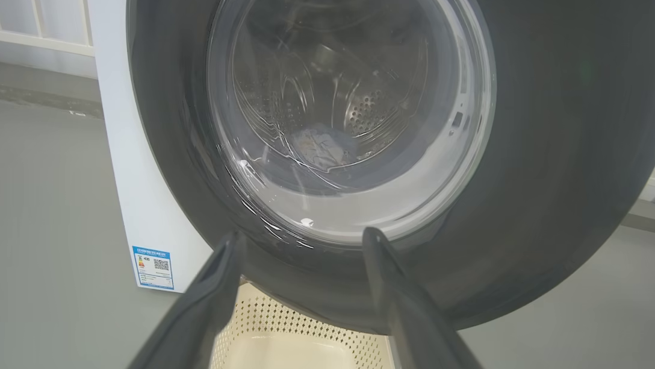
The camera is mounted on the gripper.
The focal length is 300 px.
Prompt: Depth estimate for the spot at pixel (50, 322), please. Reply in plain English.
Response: The distance between the lens and the spot at pixel (50, 322) is 45.0 centimeters.

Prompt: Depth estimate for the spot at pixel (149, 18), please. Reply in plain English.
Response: The distance between the lens and the spot at pixel (149, 18) is 26.9 centimeters.

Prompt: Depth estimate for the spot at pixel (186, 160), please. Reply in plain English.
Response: The distance between the lens and the spot at pixel (186, 160) is 35.0 centimeters.

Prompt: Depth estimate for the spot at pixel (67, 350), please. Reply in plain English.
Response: The distance between the lens and the spot at pixel (67, 350) is 42.5 centimeters.

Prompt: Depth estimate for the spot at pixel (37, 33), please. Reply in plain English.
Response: The distance between the lens and the spot at pixel (37, 33) is 82.3 centimeters.

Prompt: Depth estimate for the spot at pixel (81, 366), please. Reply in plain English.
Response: The distance between the lens and the spot at pixel (81, 366) is 41.4 centimeters.

